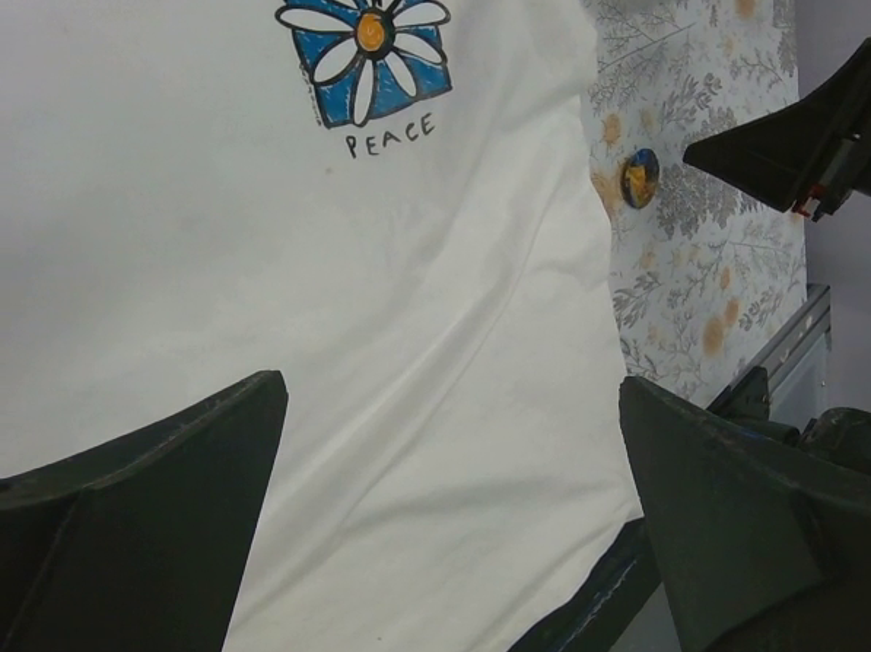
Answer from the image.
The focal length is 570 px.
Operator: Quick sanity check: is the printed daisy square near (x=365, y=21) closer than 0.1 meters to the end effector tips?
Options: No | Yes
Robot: No
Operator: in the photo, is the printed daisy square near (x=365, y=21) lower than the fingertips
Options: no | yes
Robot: no
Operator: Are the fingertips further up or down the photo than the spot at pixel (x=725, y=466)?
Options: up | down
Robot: up
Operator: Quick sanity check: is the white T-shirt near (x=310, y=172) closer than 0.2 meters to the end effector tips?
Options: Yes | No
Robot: Yes
